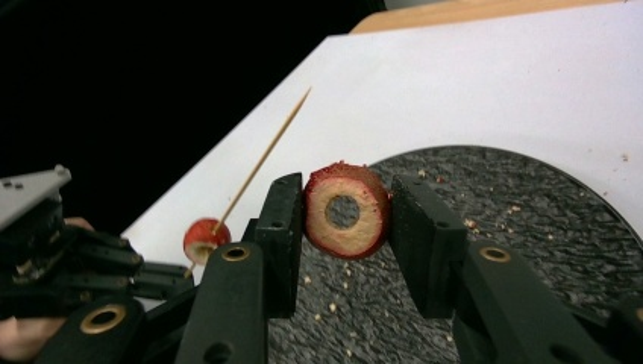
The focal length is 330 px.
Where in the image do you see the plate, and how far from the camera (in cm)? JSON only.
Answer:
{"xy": [531, 205], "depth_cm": 18.0}

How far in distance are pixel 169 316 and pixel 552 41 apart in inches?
13.70

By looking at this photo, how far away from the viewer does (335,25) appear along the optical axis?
1.564 meters

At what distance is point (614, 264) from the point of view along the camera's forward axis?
14.1 centimetres

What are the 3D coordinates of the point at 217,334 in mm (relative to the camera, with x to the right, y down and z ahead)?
(-15, 23, 48)

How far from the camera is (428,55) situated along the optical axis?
374mm

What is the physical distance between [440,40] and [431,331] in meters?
0.334

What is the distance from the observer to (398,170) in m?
0.247

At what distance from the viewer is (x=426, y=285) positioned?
0.242ft

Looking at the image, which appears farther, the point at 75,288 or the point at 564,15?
the point at 564,15

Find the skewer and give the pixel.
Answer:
[261, 163]

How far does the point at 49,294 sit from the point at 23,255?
0.030m

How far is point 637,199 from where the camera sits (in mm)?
170

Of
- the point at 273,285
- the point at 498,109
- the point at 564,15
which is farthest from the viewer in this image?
the point at 564,15

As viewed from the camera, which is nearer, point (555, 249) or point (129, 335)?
point (129, 335)

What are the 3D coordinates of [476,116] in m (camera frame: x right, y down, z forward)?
(0.129, -0.054, 0.270)

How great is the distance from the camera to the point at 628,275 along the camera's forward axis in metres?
0.135

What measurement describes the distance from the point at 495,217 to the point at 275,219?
15.9 centimetres

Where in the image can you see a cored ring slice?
(364, 228)

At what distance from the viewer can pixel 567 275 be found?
0.151 meters
